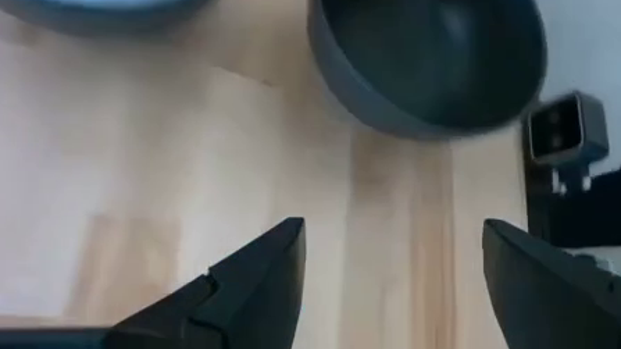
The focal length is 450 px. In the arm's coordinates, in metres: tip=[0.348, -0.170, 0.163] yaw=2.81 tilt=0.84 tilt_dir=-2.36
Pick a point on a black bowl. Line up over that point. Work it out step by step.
Black bowl: pixel (428, 34)
Spot straight below the gripper: (248, 294)
Error right in the image: about 0.096 m
Error up in the image: about 0.166 m
Image right, in the arm's axes = (cos(yaw), sin(yaw)) = (cos(2.81), sin(2.81)) = (-0.946, 0.326)
Image up, in the arm's axes = (-sin(yaw), cos(yaw)) = (-0.326, -0.946)
Move = error right * image right + error up * image up = 0.096 * (-0.946, 0.326) + 0.166 * (-0.326, -0.946) = (-0.145, -0.126) m
New position = tip + move = (0.348, -0.170) + (-0.145, -0.126) = (0.203, -0.296) m
Length of the move = sqrt((-0.145)^2 + (-0.126)^2) = 0.192 m
Lined up already (within 0.02 m)? 0.192 >= 0.02, so no
